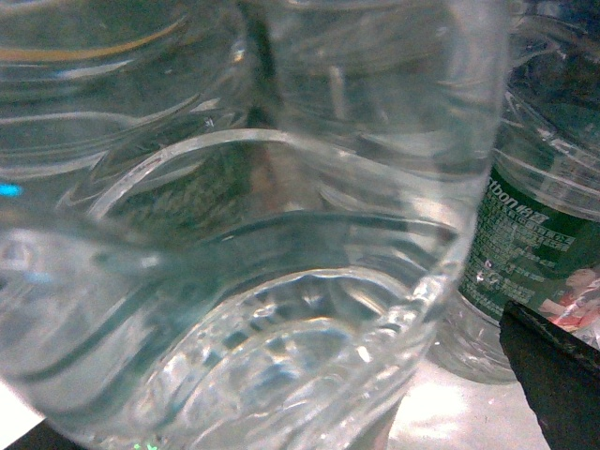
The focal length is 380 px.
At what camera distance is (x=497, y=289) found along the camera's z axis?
0.12m

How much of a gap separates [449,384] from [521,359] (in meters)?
0.09

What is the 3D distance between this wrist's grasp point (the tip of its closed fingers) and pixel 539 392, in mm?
49

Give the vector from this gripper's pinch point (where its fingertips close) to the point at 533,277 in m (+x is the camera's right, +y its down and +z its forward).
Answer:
(0.059, -0.010, 0.011)

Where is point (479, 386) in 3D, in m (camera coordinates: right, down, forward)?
(0.077, 0.069, 0.167)

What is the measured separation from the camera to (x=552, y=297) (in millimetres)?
114

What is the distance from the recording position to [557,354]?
0.258 feet

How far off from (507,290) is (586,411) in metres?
0.05

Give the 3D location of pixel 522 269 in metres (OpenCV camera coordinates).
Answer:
(0.065, 0.011, 0.113)

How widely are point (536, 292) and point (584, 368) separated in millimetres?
46

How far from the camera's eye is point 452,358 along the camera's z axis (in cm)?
16.2

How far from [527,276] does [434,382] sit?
0.260 ft

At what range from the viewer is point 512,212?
0.353ft

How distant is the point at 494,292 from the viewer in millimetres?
126

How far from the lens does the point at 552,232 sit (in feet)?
0.34

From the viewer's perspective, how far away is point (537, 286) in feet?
0.37

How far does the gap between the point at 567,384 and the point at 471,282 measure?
57mm

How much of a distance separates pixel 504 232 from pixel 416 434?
10.0 cm

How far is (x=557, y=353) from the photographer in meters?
0.08

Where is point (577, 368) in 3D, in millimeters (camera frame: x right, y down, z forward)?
(53, 27, 74)
